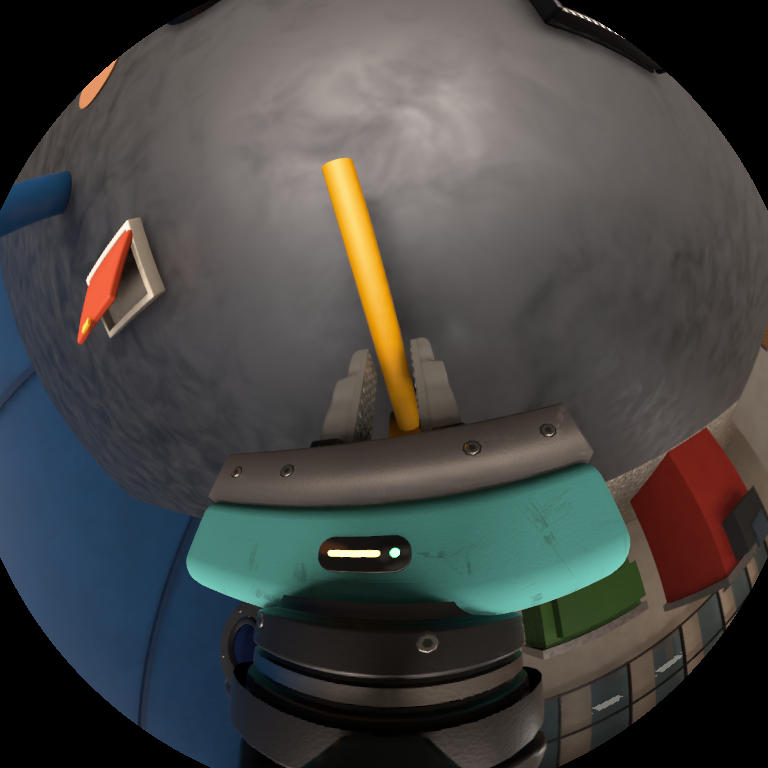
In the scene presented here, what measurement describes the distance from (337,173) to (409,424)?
147mm

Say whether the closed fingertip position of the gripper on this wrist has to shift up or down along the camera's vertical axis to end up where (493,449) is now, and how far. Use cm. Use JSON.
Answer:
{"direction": "down", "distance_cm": 3.1}

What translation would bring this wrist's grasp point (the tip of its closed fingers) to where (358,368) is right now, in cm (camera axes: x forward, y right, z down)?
(-2.1, -1.9, 0.8)

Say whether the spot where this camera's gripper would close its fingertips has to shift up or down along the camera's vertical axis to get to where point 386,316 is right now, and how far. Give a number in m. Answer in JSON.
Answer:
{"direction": "up", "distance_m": 0.018}

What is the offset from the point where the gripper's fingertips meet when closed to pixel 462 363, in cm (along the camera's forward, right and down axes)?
(4.2, 5.6, -0.1)

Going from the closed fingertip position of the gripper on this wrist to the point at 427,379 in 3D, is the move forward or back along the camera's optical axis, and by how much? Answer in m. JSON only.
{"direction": "back", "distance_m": 0.045}

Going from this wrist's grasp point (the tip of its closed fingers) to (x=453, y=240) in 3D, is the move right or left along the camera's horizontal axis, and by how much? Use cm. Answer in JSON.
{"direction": "right", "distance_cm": 3.9}

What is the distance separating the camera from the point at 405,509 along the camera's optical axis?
0.159 ft

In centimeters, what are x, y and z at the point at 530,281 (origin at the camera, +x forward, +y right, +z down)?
(15.1, 10.5, -7.4)

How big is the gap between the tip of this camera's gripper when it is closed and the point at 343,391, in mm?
48

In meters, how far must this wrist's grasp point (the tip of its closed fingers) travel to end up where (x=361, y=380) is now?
0.04

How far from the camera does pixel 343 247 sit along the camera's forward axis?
14.6 centimetres

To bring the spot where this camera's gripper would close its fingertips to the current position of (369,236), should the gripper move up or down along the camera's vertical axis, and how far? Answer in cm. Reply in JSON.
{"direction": "up", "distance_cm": 5.4}

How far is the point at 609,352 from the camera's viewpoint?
17.7 cm

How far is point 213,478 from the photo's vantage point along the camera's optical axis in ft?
1.07

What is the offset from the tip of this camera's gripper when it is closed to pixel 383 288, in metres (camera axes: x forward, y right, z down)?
(-0.033, -0.006, -0.031)

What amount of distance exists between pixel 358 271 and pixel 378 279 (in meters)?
0.01

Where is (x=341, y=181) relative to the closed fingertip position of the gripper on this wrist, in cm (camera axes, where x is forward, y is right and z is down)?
(-6.3, -2.5, -7.7)

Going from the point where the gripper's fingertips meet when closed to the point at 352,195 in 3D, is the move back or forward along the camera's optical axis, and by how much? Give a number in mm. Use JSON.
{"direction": "back", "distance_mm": 58}
